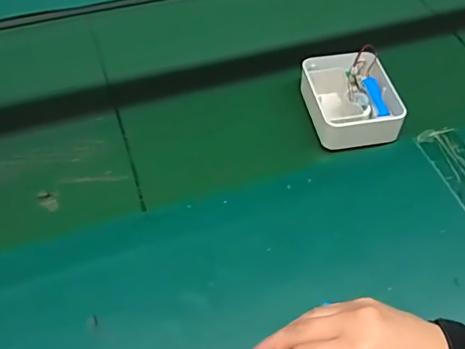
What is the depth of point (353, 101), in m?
0.569
